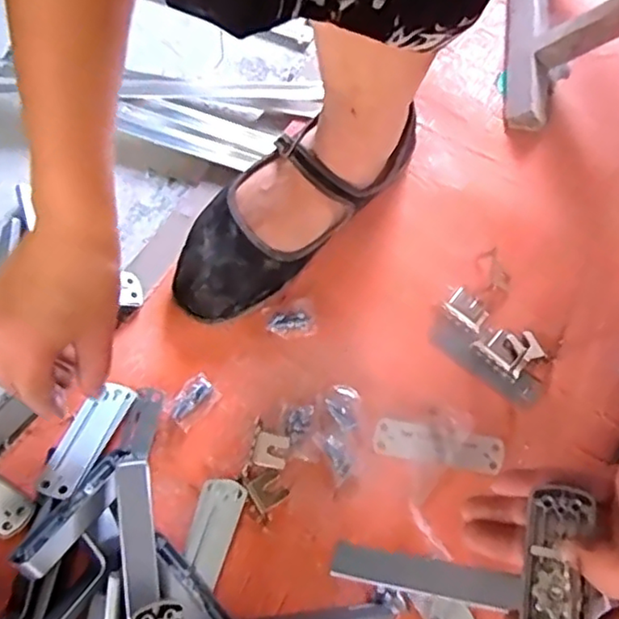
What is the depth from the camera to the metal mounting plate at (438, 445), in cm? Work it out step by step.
Edge pixels: (373, 434), (503, 460)
True size across the line of sight ~ 9.9 cm
Size in the image = sqrt((503 - 373)**2 + (460 - 434)**2) = 133 px
Focal length ~ 630 px
Depth = focal length * true size / size in the image = 630 * 9.9 / 133 = 46.9 cm
